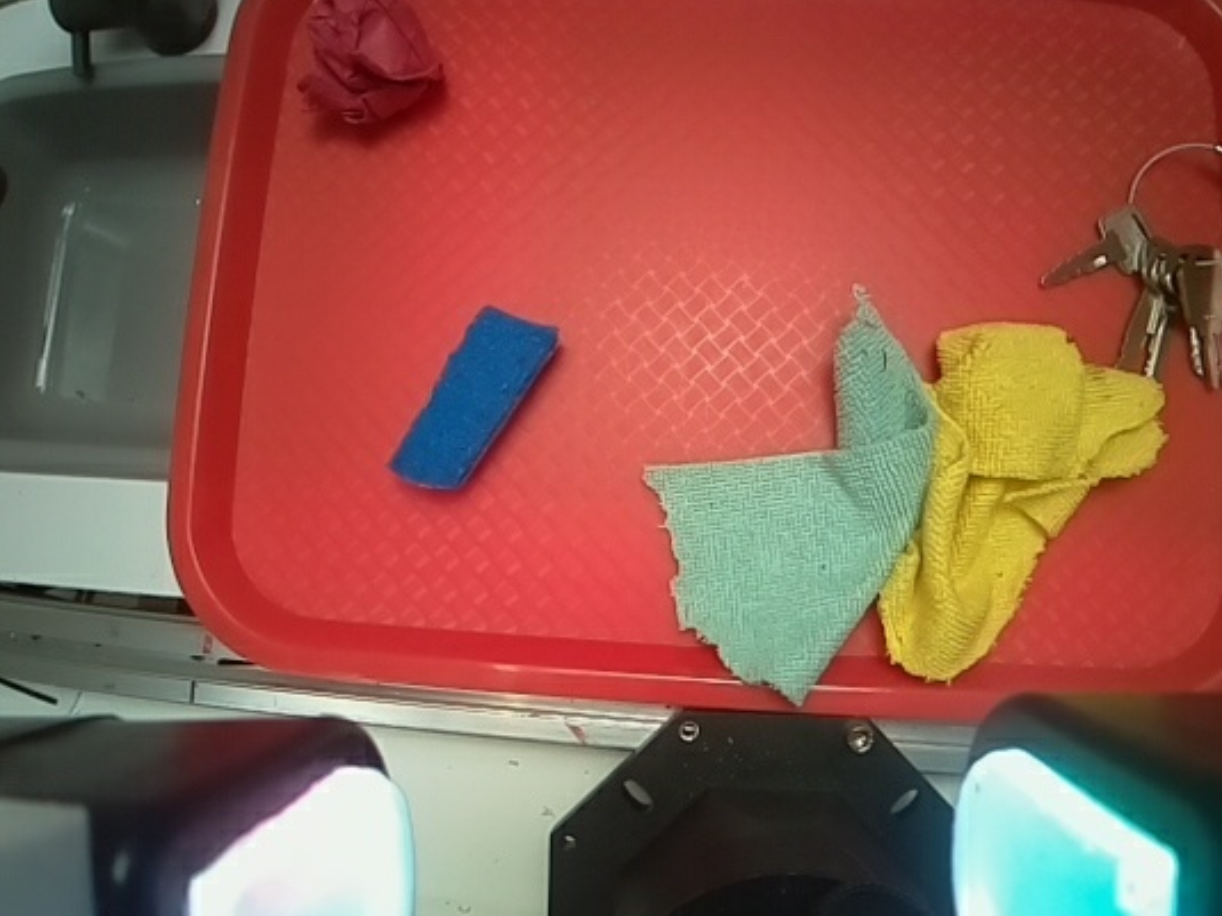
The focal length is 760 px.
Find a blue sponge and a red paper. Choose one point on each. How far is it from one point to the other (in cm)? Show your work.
Blue sponge: at (476, 398), depth ≈ 25.9 cm
Red paper: at (368, 51), depth ≈ 25.1 cm
Gap across the image ≈ 12.6 cm
Depth gap = 25.9 − 25.1 = 0.8 cm
Distance = √(gap across the image² + depth gap²) = √(12.6² + 0.8²) = 12.6 cm
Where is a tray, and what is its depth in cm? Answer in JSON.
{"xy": [716, 71], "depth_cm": 28.5}
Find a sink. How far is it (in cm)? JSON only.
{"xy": [67, 277], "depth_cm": 30.4}
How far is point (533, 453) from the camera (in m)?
0.28
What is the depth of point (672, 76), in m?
0.29
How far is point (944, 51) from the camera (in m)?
0.28
